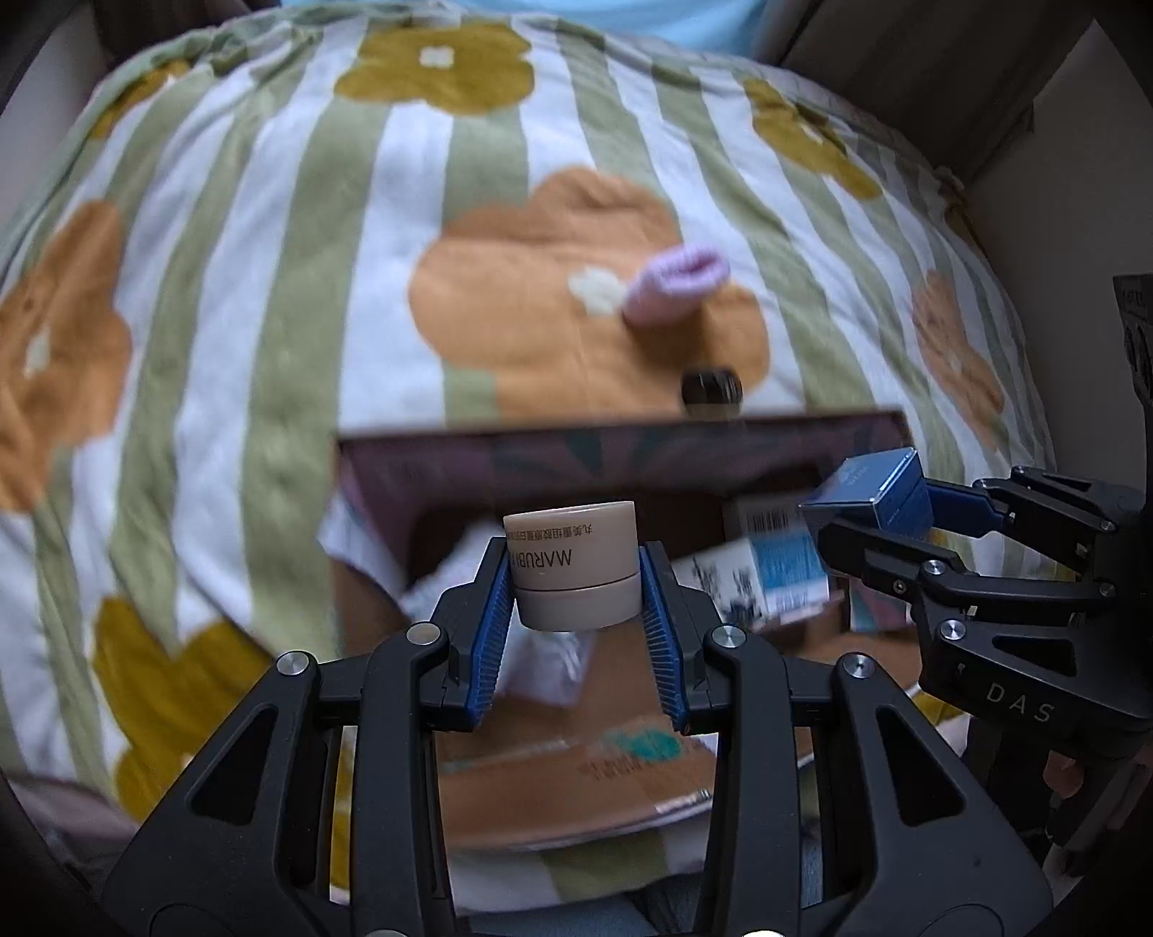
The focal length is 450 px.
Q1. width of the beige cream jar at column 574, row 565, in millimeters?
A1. 34

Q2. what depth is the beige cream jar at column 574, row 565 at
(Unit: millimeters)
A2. 110

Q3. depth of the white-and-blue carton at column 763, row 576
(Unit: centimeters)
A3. 27.5

